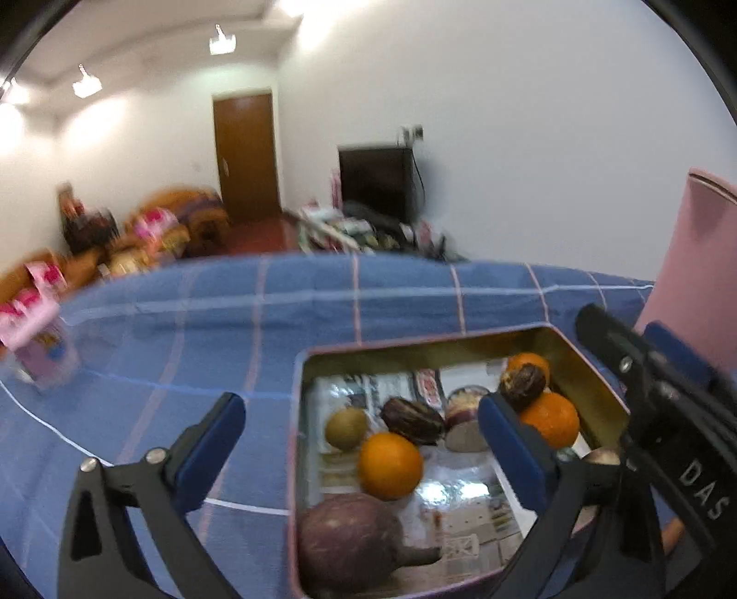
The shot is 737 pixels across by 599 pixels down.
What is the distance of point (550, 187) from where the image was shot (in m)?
0.805

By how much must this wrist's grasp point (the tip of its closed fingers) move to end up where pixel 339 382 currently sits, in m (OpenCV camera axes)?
(-0.015, 0.015, 0.074)

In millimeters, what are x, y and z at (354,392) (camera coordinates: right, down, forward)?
(-4, 56, 202)

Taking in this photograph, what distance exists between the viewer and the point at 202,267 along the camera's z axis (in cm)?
28.0

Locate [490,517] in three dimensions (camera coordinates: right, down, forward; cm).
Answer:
(7.5, 11.6, 11.9)

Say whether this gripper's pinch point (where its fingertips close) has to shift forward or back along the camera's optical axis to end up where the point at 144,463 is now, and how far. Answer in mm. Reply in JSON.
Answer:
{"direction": "back", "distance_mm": 77}

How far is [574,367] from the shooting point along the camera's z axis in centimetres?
16.8

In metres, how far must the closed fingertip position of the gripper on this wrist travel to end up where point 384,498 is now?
0.069

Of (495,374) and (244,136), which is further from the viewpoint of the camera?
(244,136)

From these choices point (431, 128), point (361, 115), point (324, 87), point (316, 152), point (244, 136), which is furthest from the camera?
point (244, 136)

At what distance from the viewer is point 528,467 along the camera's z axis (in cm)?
6.2

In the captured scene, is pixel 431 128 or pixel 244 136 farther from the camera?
pixel 244 136

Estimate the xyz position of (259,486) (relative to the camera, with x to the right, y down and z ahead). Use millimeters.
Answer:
(-63, 107, 144)

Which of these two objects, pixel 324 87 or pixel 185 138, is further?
pixel 185 138

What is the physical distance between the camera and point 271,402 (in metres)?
0.204

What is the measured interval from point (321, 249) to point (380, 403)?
6.482ft

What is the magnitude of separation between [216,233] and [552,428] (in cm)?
332.2

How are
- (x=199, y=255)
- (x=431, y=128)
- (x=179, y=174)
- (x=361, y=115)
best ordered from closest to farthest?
(x=431, y=128), (x=361, y=115), (x=199, y=255), (x=179, y=174)

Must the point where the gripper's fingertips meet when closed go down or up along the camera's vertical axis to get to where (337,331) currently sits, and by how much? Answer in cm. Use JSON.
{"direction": "up", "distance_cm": 2.1}

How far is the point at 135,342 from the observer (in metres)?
0.248

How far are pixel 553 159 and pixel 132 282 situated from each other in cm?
123.5

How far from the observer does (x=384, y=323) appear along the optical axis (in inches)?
9.49

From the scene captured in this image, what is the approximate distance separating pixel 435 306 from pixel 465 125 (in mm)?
1257

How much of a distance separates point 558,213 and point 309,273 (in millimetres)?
1024

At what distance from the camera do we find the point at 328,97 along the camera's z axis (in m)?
2.016

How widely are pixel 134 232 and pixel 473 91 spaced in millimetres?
3606

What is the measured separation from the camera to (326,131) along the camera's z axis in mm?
2240
